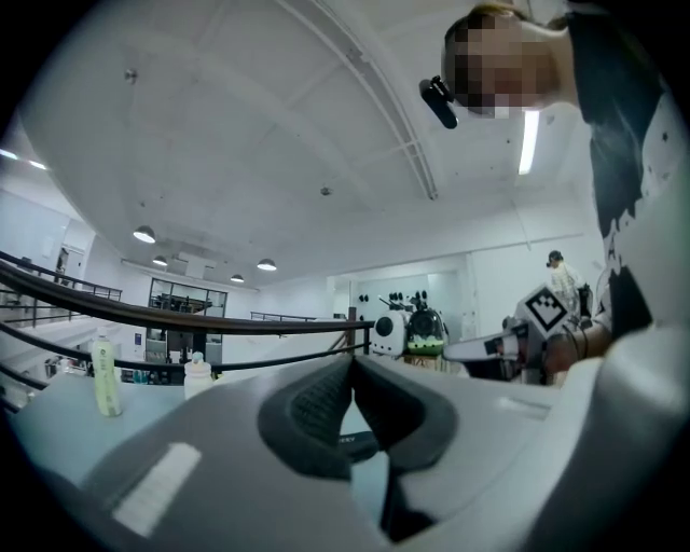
Looking through the camera, pixel (397, 229) is about 3.5 meters away.
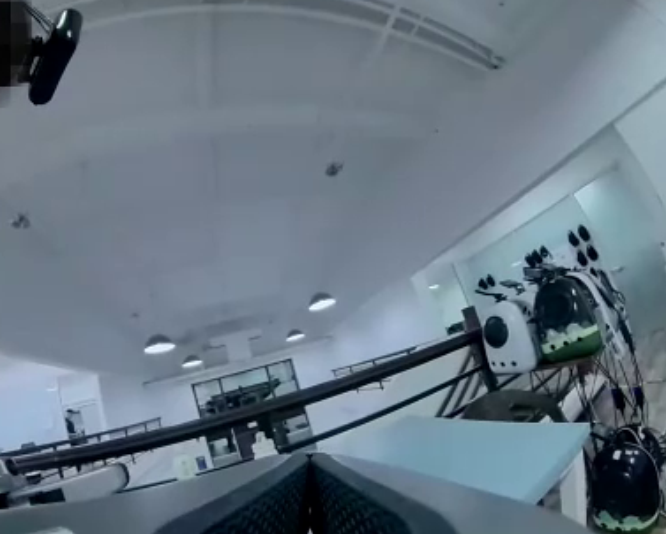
Looking through the camera, pixel (294, 115) is about 2.8 meters away.
